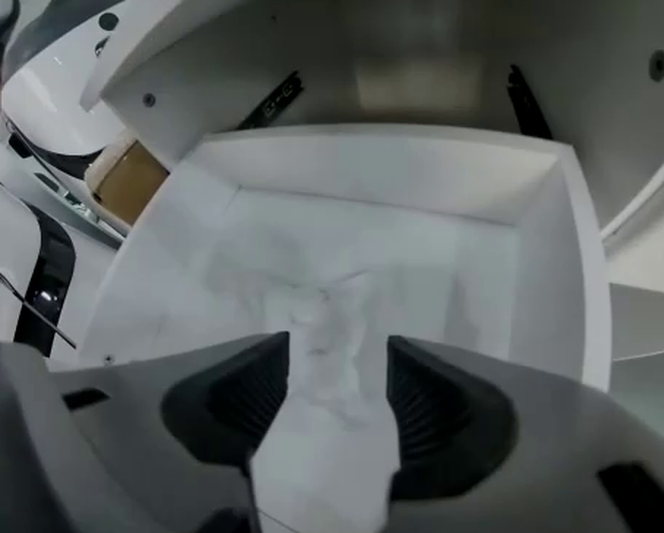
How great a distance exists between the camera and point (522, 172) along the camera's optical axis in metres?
0.10

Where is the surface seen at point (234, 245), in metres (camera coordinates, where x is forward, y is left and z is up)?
(0.232, 0.107, 0.021)

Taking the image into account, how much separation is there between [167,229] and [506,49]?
545mm

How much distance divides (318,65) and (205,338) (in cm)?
51.0

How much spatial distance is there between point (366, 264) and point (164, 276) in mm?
216

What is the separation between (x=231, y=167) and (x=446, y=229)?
0.23m

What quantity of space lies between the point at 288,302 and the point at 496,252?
17.4 centimetres

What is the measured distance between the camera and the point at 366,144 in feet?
0.45

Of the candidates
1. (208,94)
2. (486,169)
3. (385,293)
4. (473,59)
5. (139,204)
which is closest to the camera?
(486,169)

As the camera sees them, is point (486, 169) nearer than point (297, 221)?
Yes

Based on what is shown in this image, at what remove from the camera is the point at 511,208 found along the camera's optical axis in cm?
13.8

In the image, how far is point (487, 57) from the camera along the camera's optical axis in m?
0.28

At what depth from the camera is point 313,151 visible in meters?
0.16

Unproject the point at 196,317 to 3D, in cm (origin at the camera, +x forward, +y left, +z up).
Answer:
(21.4, 14.1, -5.6)

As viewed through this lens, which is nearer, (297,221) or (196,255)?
(297,221)

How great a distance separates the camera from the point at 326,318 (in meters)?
0.17

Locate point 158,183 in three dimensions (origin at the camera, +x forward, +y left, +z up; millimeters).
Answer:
(276, 271, 117)

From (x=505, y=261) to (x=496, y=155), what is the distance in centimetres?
8.7

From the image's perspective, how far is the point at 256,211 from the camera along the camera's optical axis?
0.787ft

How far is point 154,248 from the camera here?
196 mm

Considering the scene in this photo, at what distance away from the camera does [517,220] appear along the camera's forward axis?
0.15 metres

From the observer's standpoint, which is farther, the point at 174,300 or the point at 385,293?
the point at 174,300

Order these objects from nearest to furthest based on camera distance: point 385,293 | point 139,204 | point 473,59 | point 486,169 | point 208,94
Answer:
point 486,169 → point 385,293 → point 208,94 → point 139,204 → point 473,59
